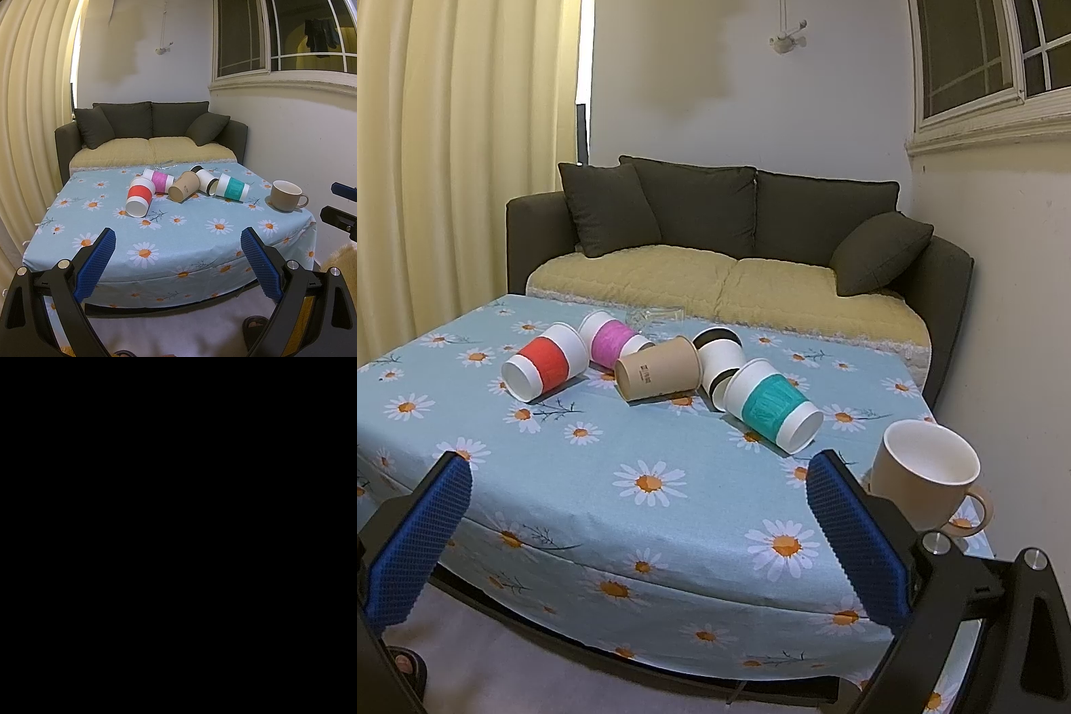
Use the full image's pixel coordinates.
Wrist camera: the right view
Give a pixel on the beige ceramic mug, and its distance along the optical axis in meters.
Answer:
(927, 476), 0.318 meters

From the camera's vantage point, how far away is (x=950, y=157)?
3.420ft

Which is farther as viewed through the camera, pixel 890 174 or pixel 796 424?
pixel 890 174

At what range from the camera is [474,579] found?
0.407 metres

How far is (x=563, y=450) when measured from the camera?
381 millimetres

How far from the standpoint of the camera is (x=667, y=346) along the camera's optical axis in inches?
19.27

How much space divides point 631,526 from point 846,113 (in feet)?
5.444

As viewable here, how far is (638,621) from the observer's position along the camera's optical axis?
0.342m

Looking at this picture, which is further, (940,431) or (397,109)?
(397,109)

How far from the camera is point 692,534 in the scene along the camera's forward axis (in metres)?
0.308

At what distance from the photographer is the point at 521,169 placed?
1.325m

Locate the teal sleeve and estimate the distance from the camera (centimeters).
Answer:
(773,407), 41.2 centimeters

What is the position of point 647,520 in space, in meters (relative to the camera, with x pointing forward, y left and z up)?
(0.314, 0.049, -0.132)

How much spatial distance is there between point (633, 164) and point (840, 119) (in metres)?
0.855

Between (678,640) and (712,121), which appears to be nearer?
(678,640)

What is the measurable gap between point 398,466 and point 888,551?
0.451m

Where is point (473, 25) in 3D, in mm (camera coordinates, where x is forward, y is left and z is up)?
(832, 700, 1063)

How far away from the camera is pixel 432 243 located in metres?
0.985

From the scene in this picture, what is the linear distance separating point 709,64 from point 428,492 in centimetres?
181.0
